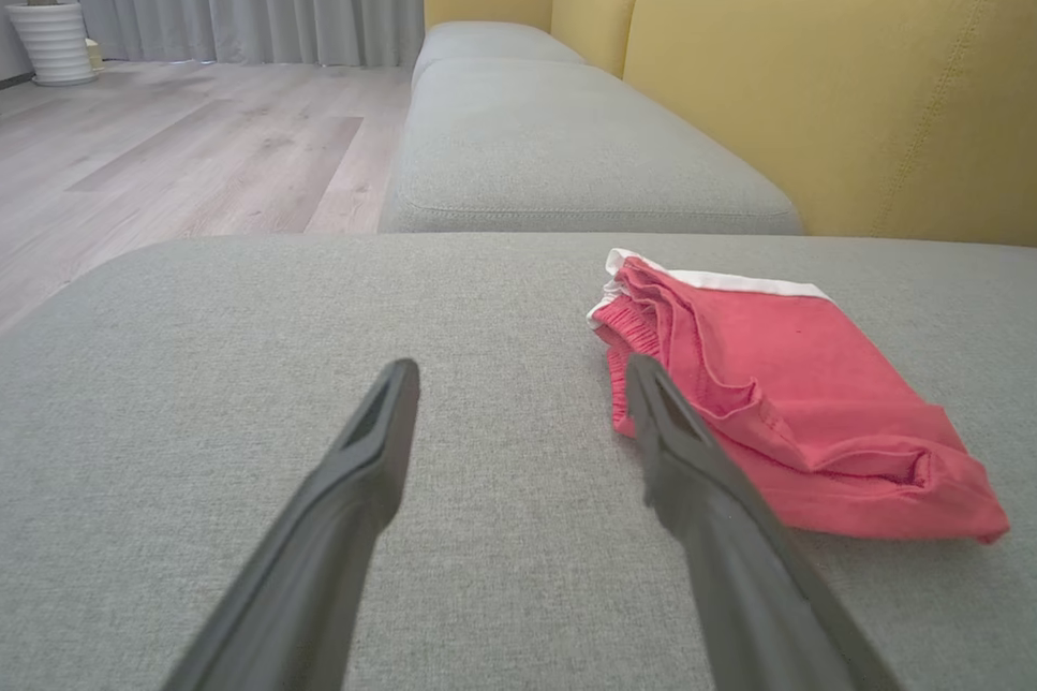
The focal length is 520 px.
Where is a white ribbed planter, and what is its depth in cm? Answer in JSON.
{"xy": [49, 24], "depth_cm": 240.4}
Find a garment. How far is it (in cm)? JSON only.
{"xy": [849, 453], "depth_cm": 19.7}
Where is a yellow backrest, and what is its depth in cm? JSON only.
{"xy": [907, 59], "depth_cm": 57.9}
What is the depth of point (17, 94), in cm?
236.5
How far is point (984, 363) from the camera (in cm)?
32.1
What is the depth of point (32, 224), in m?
1.242
